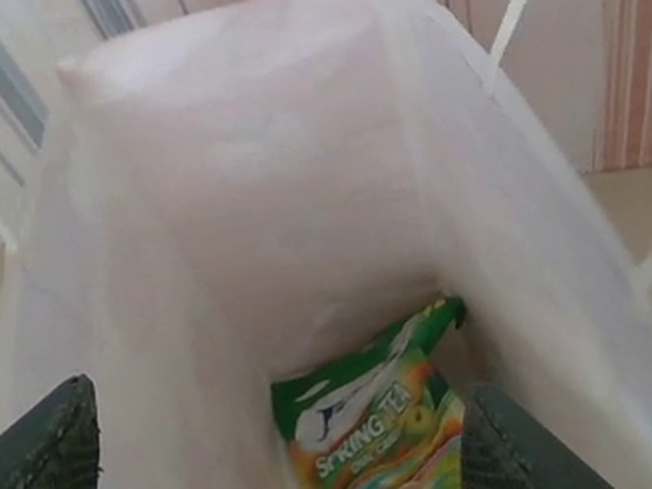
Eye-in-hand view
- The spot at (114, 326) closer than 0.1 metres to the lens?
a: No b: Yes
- a
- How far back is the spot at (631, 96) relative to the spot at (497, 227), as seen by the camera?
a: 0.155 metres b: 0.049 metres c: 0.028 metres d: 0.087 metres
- a
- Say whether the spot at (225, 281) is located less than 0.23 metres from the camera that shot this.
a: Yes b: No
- b
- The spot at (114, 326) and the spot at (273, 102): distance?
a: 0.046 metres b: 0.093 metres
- b
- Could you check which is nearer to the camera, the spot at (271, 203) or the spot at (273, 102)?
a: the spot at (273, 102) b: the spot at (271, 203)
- a
